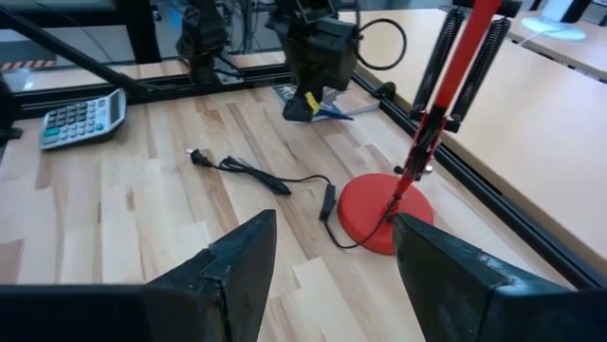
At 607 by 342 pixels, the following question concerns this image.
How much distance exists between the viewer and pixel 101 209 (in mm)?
449

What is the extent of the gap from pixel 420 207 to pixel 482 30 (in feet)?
1.191

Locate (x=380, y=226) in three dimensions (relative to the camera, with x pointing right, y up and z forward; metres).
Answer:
(0.103, -0.077, 0.448)

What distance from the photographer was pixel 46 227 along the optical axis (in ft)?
1.368

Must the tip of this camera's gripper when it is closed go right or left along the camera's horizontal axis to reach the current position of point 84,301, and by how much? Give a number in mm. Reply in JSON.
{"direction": "left", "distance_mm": 36}

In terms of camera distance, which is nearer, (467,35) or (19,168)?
(467,35)

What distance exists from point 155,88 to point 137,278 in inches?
17.26

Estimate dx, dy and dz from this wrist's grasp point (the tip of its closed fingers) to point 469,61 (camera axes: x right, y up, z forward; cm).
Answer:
(8.2, 8.3, 6.6)

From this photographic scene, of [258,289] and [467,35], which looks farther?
[467,35]

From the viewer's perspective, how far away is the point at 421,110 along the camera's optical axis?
0.214 meters

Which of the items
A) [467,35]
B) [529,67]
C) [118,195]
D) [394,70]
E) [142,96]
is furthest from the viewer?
[529,67]

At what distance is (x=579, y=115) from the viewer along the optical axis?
83.6cm

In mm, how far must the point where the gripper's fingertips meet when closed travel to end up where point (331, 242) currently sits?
353

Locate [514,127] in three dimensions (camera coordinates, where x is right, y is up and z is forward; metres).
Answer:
(0.501, 0.113, 0.744)

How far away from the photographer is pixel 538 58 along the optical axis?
3.756ft

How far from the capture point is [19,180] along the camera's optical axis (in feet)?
1.542

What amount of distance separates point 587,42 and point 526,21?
319 mm

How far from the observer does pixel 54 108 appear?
0.597 m

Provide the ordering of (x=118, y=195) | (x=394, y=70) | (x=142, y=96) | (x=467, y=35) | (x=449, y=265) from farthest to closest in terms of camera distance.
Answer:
(x=394, y=70) → (x=142, y=96) → (x=118, y=195) → (x=467, y=35) → (x=449, y=265)

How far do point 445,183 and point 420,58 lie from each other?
61.5 centimetres

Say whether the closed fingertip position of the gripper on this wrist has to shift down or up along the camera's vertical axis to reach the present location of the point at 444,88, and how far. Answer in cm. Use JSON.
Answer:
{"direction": "up", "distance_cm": 7.2}

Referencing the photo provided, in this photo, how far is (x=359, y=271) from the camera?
0.421 m

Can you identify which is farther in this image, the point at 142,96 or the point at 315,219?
the point at 142,96

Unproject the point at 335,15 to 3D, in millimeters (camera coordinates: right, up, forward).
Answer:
(40, 247, 477)

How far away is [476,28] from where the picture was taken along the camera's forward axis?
0.533ft

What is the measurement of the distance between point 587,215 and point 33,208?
0.899 metres

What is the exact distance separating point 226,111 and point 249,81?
128mm
